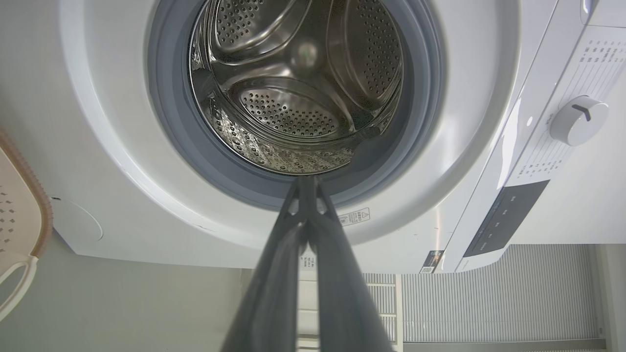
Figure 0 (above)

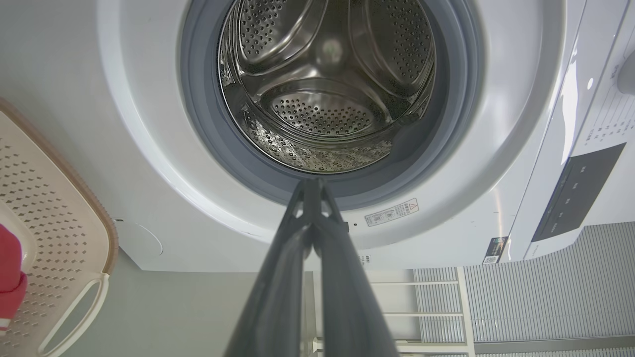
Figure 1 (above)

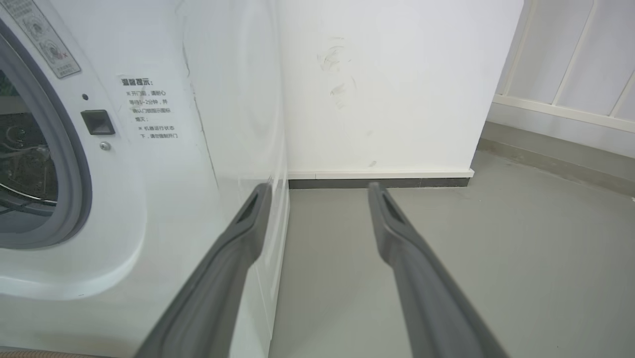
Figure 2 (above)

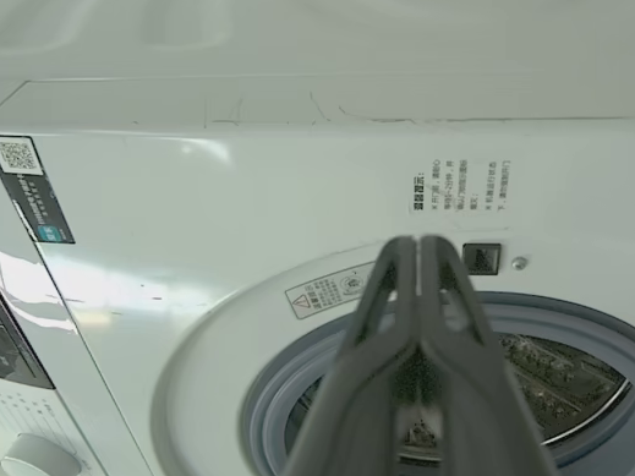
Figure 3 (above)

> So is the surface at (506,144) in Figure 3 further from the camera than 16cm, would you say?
yes
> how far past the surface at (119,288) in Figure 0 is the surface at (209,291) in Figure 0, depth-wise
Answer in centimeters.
50.3cm
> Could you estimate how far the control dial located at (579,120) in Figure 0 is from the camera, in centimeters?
25.8cm
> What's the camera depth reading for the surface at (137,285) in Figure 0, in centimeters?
67.1cm
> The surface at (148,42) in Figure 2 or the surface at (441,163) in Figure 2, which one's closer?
the surface at (148,42) in Figure 2
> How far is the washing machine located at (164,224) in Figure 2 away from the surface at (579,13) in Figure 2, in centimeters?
161.8cm
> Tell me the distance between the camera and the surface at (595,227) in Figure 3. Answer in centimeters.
29.8cm
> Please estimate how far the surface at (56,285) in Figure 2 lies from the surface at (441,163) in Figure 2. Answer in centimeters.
104.0cm
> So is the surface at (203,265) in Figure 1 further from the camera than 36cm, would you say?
yes
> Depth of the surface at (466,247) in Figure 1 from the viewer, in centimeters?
37.8cm
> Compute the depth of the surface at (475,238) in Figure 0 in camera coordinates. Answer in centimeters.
38.6cm
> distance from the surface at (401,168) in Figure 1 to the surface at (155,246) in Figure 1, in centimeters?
46.1cm
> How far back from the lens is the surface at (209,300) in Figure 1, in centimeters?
77.3cm
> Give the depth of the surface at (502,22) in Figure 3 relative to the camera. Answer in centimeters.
37.2cm
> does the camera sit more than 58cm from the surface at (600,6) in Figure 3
no
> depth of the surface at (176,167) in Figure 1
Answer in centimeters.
36.9cm
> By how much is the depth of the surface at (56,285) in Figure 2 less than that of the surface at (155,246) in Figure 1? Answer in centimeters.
12.5cm
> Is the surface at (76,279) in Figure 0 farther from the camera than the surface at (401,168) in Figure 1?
yes
